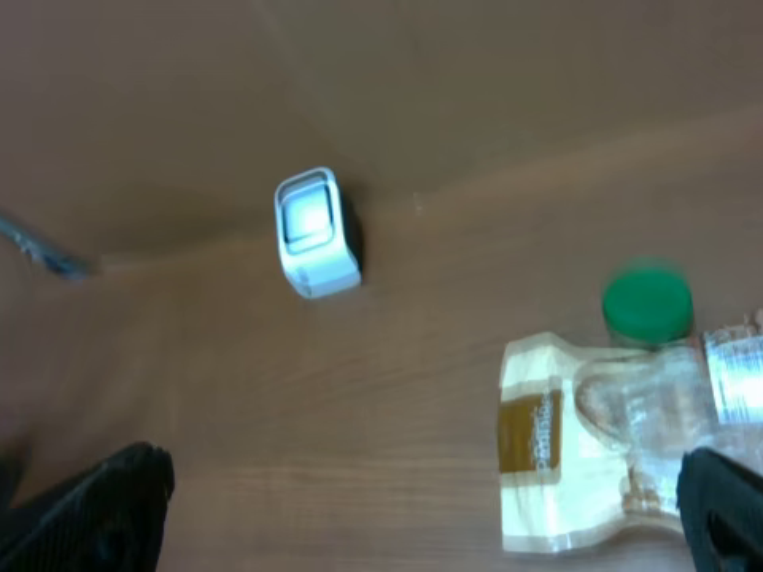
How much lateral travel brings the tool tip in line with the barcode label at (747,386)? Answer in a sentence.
I need to move sideways to line up with the barcode label at (747,386), and the move is 202 mm to the right.
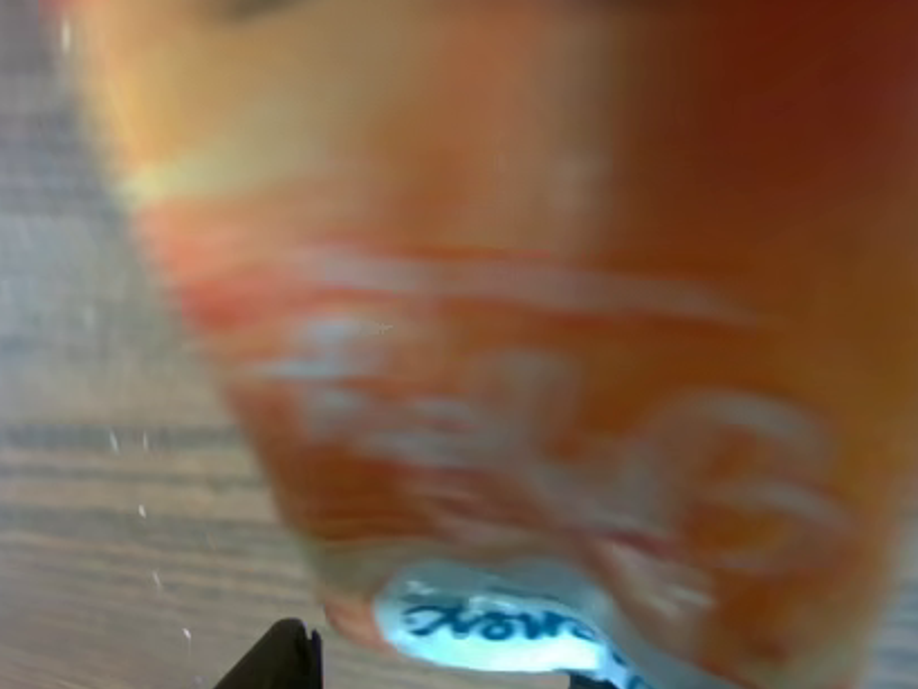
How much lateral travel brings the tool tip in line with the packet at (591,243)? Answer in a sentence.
I need to move sideways to line up with the packet at (591,243), and the move is 12 mm to the right.
